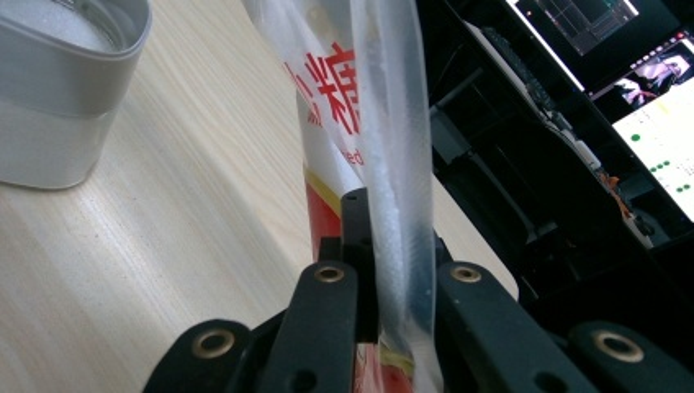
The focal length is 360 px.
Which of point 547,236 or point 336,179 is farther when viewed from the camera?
point 547,236

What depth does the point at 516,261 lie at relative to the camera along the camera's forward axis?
1.201m

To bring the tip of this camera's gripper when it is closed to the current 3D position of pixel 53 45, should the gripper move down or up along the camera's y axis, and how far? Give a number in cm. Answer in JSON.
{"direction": "up", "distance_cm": 6.3}

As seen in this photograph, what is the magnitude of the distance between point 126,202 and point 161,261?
4.4cm

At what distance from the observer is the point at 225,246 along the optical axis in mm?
252

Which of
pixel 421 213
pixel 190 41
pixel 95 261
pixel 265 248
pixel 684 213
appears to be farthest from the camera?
pixel 684 213

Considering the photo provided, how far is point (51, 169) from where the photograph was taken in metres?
0.184

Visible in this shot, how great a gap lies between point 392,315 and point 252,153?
0.902ft

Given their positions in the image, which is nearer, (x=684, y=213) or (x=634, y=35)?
(x=634, y=35)

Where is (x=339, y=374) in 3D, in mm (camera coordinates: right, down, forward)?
(-1, 25, 49)

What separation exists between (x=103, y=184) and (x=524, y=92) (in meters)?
1.336

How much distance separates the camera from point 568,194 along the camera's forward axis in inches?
43.45

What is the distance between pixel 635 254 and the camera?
3.509ft

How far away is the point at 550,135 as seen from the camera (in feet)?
3.493

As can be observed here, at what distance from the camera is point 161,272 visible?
0.700 ft

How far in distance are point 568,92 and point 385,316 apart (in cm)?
168.5

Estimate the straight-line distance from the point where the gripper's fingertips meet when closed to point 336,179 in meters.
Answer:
0.027

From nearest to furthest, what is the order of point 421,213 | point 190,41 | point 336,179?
point 421,213
point 336,179
point 190,41

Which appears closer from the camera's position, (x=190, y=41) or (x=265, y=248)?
(x=265, y=248)

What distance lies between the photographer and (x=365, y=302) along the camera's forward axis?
0.258ft

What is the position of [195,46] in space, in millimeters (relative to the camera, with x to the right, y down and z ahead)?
(-151, -149, 354)

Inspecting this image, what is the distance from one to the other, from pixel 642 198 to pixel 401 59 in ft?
6.106

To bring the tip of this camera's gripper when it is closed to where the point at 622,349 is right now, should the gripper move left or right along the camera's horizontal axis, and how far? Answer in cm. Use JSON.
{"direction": "right", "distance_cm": 3.5}

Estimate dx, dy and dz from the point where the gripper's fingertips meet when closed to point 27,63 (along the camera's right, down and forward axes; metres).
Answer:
(-0.130, -0.057, 0.022)

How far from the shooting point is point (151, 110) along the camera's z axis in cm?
27.5

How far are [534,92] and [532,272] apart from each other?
2.200 feet

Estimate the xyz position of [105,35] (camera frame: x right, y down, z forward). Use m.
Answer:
(-0.124, -0.083, 0.181)
